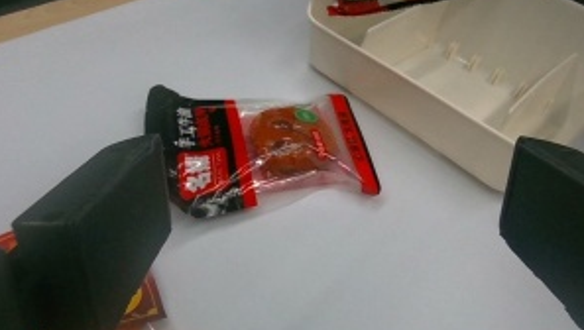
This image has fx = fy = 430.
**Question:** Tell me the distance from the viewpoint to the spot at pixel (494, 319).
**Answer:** It's about 240 mm away.

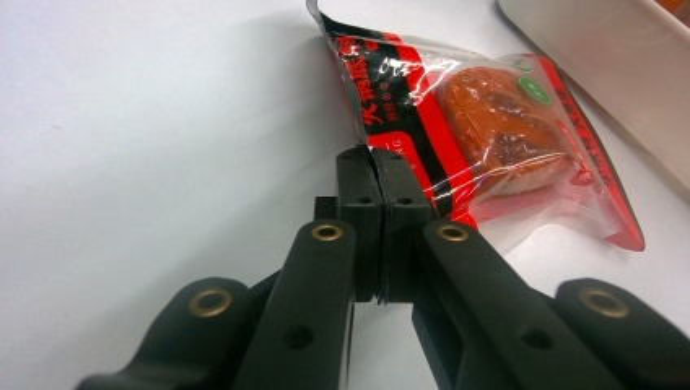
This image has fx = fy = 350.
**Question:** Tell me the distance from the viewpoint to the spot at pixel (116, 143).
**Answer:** It's about 108 mm away.

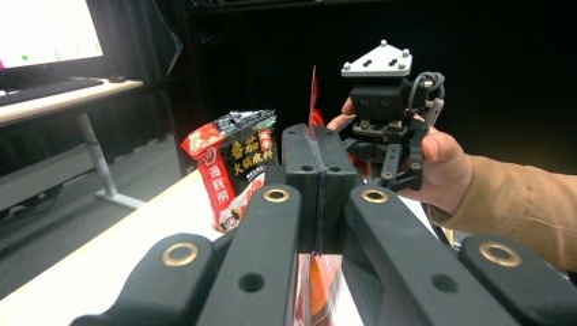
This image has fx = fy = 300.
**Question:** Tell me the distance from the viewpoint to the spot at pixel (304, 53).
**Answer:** It's about 1267 mm away.

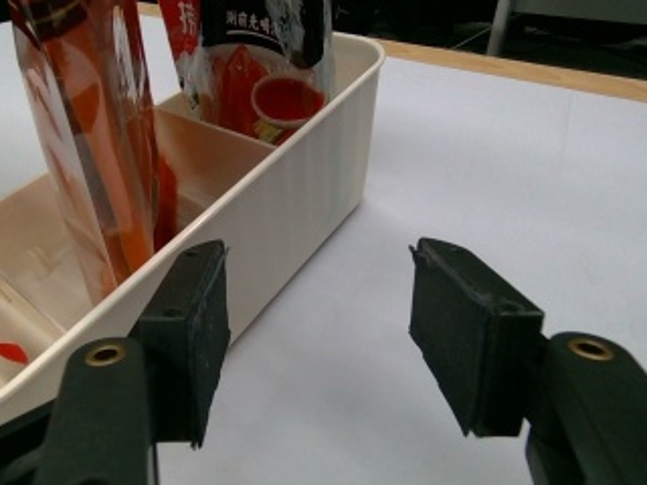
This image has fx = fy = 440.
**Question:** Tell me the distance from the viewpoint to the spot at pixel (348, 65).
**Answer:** It's about 238 mm away.

